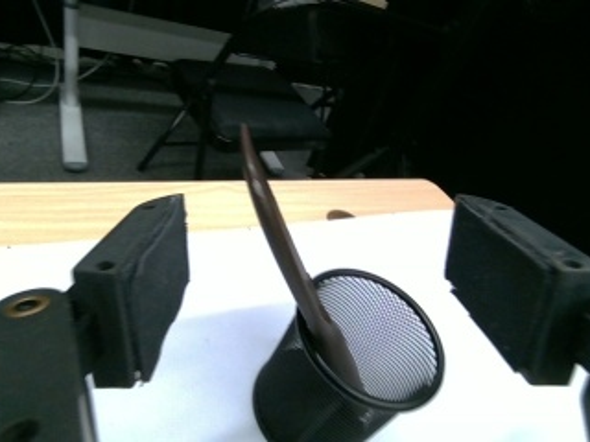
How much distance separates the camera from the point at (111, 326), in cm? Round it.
The point at (111, 326) sits about 7 centimetres away.

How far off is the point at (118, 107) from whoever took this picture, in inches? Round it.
Somewhere near 65 inches.

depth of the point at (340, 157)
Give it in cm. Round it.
Roughly 160 centimetres from the viewpoint.

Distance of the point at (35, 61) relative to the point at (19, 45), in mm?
My estimate is 94 millimetres.

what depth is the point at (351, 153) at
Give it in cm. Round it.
157 centimetres or so.

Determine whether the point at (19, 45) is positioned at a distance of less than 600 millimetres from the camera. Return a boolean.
false

